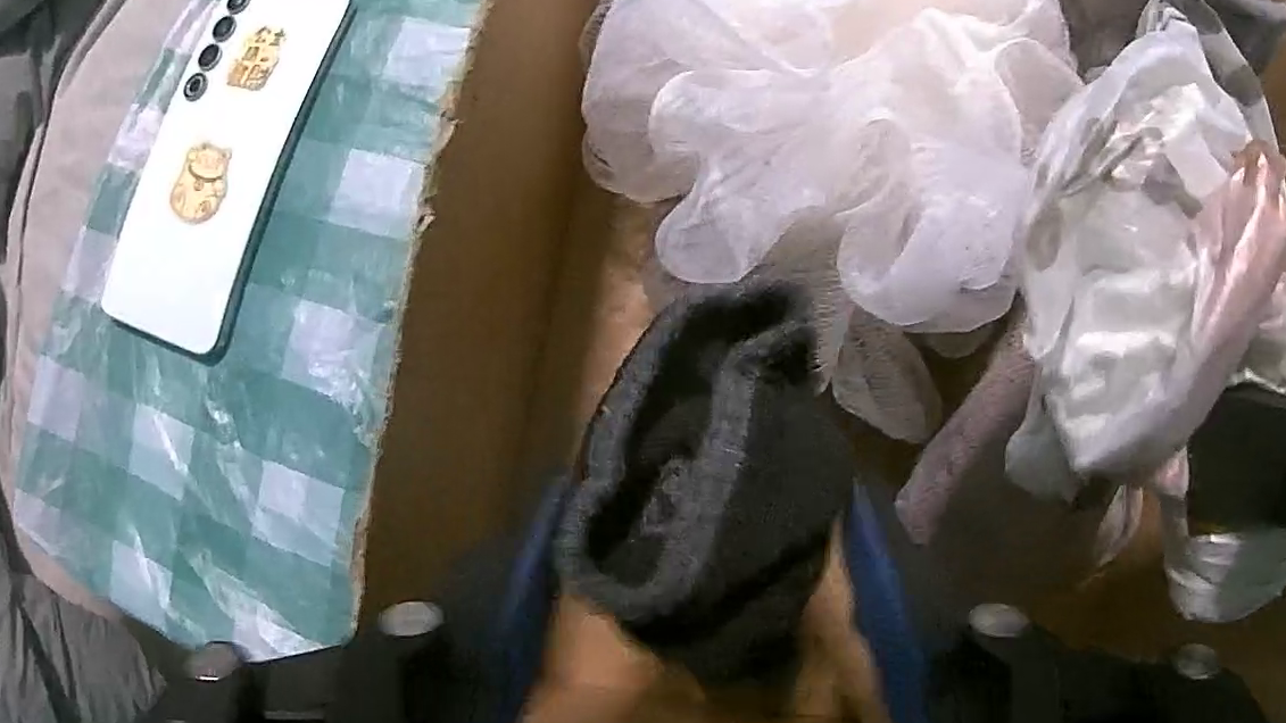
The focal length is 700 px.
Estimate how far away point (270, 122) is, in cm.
23.2
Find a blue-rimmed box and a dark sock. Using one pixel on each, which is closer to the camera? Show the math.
Blue-rimmed box: at (479, 177), depth ≈ 13.9 cm
Dark sock: at (706, 484), depth ≈ 9.0 cm
Depths: 9.0 < 13.9
Closer to the camera: dark sock
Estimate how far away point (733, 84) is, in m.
0.119
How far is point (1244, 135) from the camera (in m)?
0.078
